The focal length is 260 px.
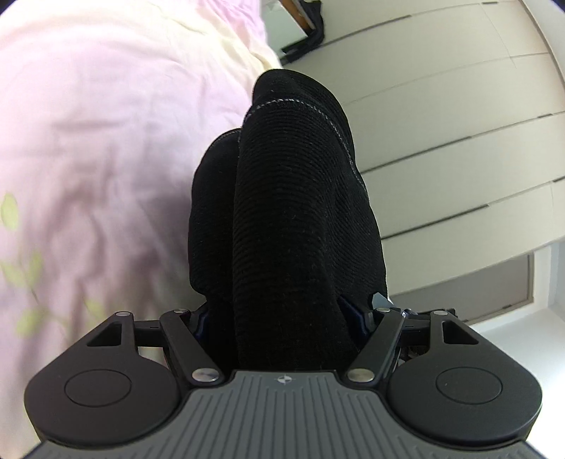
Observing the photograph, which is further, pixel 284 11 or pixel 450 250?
pixel 450 250

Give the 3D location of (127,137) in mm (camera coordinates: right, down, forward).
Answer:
(-144, -90, 199)

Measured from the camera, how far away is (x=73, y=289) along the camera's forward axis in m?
0.130

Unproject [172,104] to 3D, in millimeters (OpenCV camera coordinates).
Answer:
(-128, -150, 257)

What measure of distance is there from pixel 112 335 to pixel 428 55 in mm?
1755

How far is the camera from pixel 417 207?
1365 millimetres

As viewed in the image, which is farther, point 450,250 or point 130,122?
point 450,250

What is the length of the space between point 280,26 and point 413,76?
2.611 ft

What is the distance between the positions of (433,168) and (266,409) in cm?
155.2

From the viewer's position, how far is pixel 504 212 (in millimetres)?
1145

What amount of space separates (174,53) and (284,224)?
13.72 inches

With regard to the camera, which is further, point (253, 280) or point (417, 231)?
point (417, 231)

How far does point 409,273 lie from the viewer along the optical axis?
4.790 ft

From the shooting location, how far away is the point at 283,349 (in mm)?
81

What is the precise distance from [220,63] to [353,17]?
1432mm

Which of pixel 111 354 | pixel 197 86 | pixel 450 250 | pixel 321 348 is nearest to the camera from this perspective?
pixel 111 354

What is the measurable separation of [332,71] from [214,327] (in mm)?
1648

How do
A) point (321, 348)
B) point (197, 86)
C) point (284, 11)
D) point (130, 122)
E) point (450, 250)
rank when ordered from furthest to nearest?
1. point (450, 250)
2. point (284, 11)
3. point (197, 86)
4. point (130, 122)
5. point (321, 348)

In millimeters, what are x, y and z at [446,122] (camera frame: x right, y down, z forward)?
(924, -639, 1179)

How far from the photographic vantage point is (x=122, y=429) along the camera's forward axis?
3.6 cm

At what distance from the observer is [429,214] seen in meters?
1.348

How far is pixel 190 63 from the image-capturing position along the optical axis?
306 mm

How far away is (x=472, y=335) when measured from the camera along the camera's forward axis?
6.9cm
